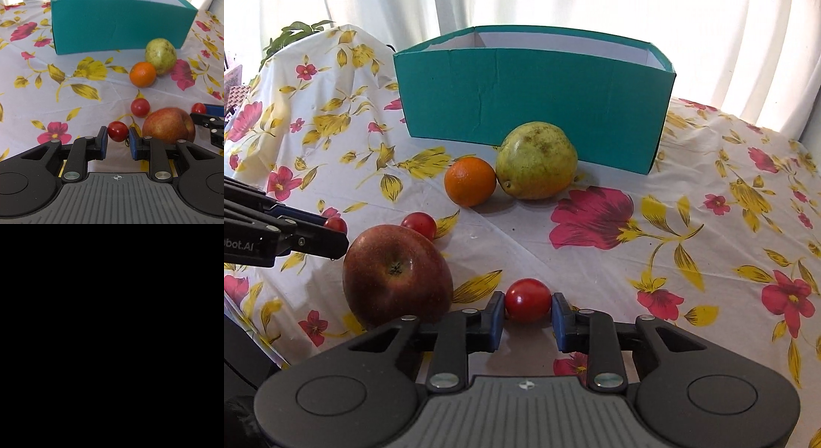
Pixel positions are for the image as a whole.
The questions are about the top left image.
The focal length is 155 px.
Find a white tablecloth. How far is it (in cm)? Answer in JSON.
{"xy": [13, 81], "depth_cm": 21.6}
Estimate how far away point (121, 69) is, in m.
0.266
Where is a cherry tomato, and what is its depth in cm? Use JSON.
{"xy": [117, 131], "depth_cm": 13.7}
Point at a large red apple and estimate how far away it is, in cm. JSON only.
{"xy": [168, 125], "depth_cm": 15.4}
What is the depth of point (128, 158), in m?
0.178
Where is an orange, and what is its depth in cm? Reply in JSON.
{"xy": [142, 74], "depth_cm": 22.4}
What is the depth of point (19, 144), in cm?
16.4
